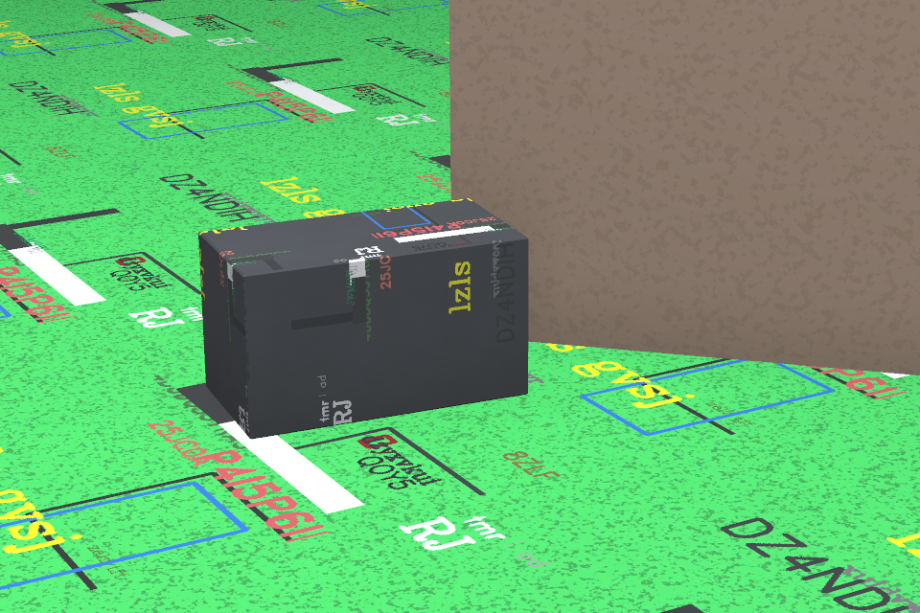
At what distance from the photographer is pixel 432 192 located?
3.999ft

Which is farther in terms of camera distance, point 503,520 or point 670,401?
point 670,401

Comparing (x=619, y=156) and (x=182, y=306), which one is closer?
(x=619, y=156)

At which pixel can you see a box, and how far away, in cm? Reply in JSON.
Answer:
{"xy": [363, 315], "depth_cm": 87.9}

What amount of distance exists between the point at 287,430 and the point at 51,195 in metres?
0.390

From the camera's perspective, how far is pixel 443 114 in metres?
1.389

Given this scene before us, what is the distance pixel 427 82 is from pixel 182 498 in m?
0.695

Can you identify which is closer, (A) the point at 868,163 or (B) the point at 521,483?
(B) the point at 521,483

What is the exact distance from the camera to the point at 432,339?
0.895 m

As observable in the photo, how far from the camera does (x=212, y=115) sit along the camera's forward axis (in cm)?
139.1

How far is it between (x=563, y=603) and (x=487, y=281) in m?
0.197

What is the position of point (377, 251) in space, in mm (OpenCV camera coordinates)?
(-34, -23, 881)

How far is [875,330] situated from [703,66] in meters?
0.140

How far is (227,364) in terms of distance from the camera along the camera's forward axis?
893 mm

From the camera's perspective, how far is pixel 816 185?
92.5 centimetres

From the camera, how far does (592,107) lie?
0.940 m

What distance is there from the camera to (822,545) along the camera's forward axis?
77.9cm

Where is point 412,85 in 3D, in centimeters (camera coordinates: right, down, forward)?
(-3.3, -15.2, 146.6)
